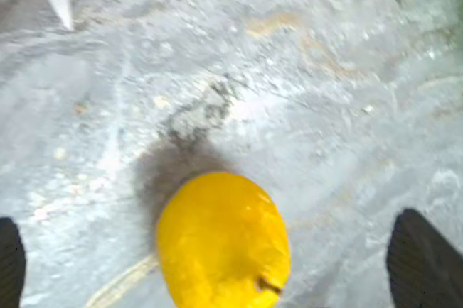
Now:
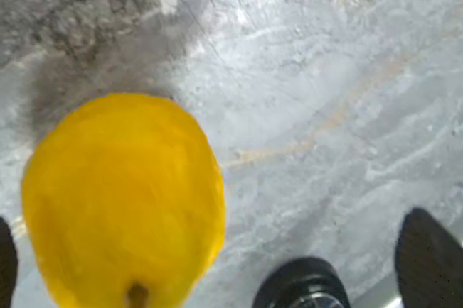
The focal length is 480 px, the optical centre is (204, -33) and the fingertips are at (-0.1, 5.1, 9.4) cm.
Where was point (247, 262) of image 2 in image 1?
out of view
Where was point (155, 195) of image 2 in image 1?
[257, 231]
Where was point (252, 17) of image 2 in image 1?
[291, 122]
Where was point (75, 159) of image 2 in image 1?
[205, 210]
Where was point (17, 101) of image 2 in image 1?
[144, 178]
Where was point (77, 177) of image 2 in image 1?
[208, 220]
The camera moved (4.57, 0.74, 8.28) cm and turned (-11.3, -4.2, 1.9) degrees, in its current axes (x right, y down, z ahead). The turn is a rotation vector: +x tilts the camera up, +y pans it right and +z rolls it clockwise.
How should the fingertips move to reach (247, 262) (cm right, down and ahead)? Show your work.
Match in image 1: out of view, so can't triangulate
Depth: about 17.3 cm
Right of the camera: about 1.6 cm
Down from the camera: about 10.0 cm
From the fingertips = (right, down, depth) - fingertips = (1.6, 10.0, 17.3) - (-0.1, 5.1, 9.4) = (1.7, 4.9, 7.9) cm
Between the fingers? no
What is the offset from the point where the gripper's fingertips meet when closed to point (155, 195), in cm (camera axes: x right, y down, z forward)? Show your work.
Match in image 1: (257, 231)
Lens distortion: small
Corrected for the turn = (257, 231) rotated by (11.3, 4.2, -1.9) degrees = (294, 118)
Disparity in x = 294 - 155 = 139 px
Pixels from centre = 294 - 204 = 90 px
Depth = (focal length * move right - pixels from centre * move ahead) / disparity = (480 * 4.57 - 90 * 8.28) / 139 = (2193.6 - 745.2) / 139 = 1448.4 / 139 = 10.4 cm
Right of the camera: about -1.1 cm
Down from the camera: about 4.6 cm
From the fingertips = (right, down, depth) - fingertips = (-1.1, 4.6, 10.4) - (-0.1, 5.1, 9.4) = (-1.0, -0.5, 1.0) cm
Between the fingers? maybe
